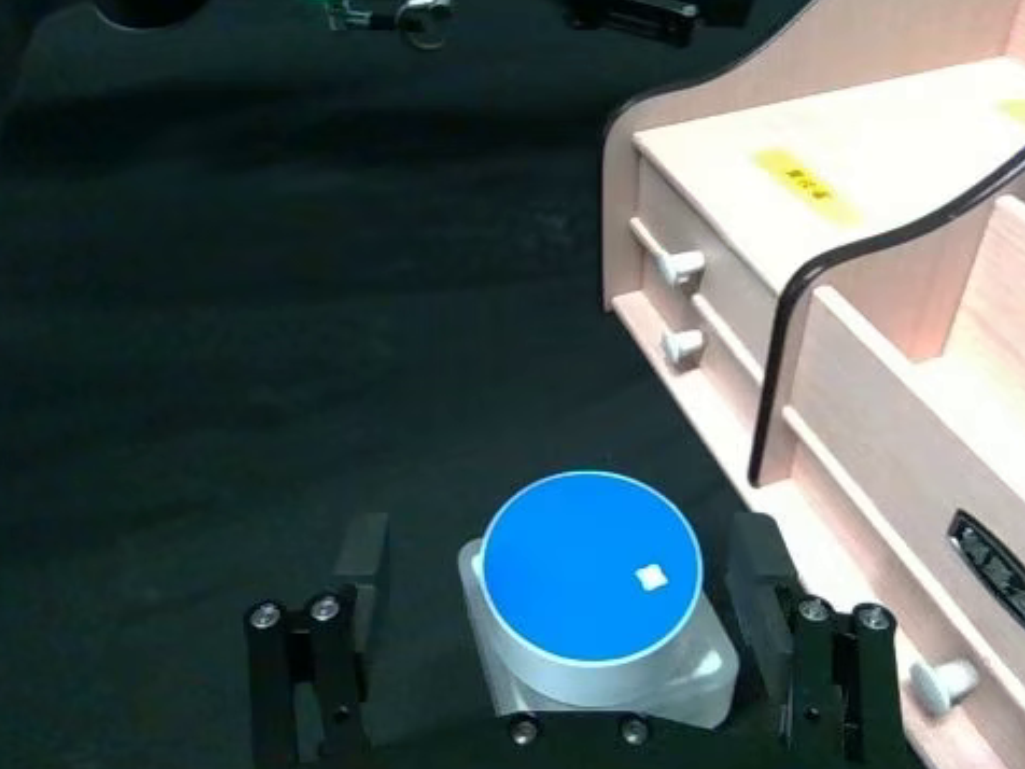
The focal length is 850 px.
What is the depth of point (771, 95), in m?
0.324
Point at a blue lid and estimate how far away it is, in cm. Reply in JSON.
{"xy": [593, 561], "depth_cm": 20.2}
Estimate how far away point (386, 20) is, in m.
0.403
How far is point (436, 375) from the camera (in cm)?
33.4
